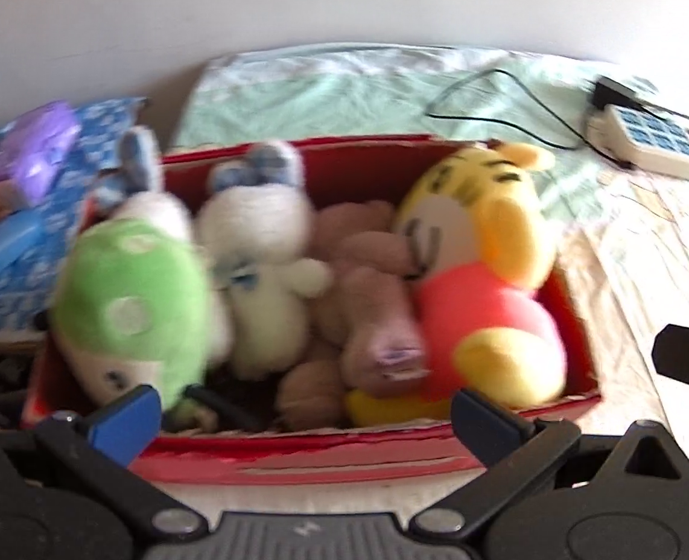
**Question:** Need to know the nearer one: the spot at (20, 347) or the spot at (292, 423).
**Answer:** spot at (292, 423)

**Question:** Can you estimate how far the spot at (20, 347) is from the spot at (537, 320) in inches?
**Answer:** 18.2

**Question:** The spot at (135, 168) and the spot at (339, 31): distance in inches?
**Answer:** 18.7

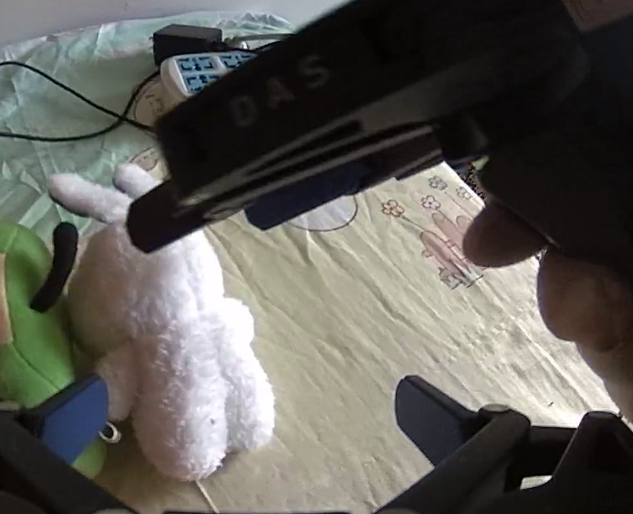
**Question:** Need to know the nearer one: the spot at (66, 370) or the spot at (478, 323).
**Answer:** spot at (66, 370)

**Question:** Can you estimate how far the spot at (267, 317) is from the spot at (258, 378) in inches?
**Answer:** 2.6

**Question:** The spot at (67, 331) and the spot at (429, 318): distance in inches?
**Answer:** 8.3

